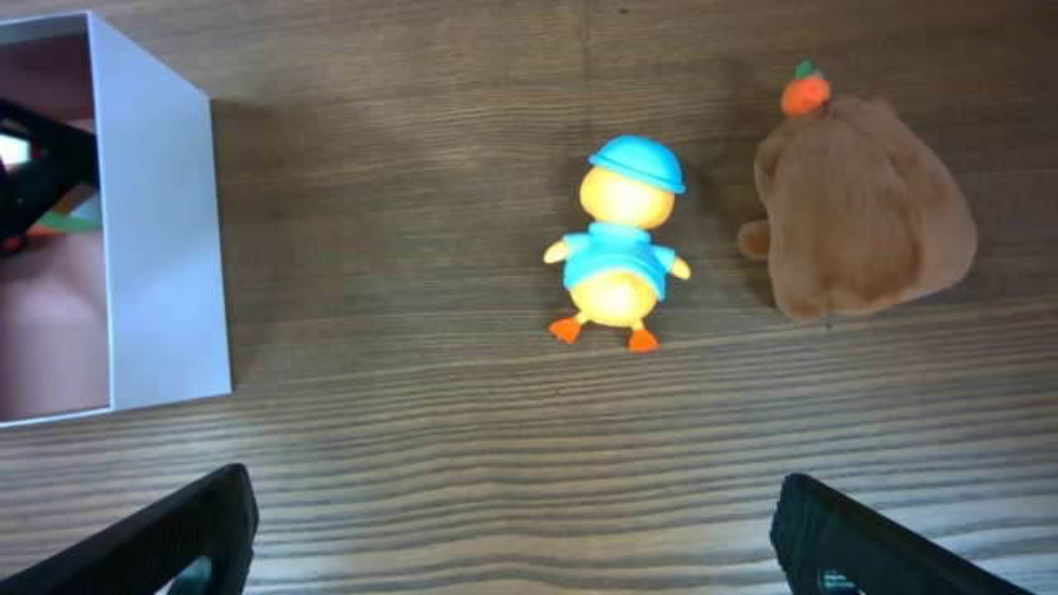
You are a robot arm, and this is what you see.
What's the overall length of the blue cap at (637,157)? Answer in millimeters.
43 millimetres.

